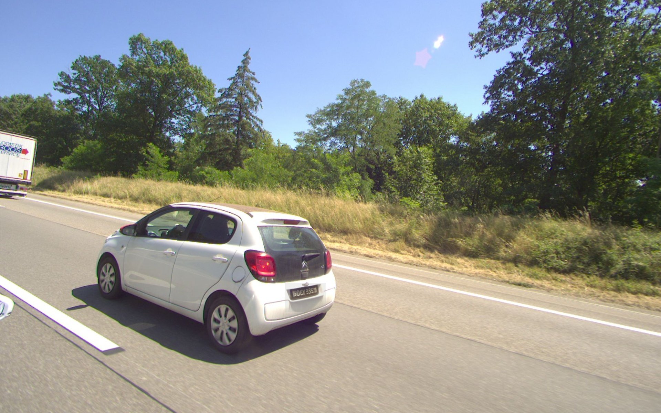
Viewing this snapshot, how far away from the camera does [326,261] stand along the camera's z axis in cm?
298

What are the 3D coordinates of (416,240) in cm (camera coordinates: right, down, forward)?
(381, 107, 1540)

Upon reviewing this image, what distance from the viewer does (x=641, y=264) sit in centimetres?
1126

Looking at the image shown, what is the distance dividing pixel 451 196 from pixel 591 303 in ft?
66.8

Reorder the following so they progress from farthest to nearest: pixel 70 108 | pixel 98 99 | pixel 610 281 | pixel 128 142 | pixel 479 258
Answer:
pixel 70 108 → pixel 98 99 → pixel 128 142 → pixel 479 258 → pixel 610 281

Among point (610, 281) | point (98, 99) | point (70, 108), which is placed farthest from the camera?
point (70, 108)

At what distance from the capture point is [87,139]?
53.5 metres

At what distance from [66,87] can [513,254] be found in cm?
6432

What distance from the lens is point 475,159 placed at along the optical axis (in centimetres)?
2124

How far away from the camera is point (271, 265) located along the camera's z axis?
3.19 metres

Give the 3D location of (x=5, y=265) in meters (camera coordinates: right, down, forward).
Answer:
(-5.56, 0.82, 5.79)

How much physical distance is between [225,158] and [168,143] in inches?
464

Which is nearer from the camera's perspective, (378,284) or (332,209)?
(378,284)

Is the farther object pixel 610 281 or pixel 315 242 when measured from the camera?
pixel 610 281

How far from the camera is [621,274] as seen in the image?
1156 cm

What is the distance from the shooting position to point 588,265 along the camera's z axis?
12.2 meters

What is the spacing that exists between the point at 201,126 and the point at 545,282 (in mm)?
36637

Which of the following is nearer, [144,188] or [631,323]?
[631,323]

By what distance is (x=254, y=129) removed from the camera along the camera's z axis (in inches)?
1299

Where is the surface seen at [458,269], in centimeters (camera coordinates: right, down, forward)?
(476, 195, 1282)

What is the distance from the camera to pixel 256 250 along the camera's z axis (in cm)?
337

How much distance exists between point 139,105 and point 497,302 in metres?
40.7

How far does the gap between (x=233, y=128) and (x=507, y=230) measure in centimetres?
2697
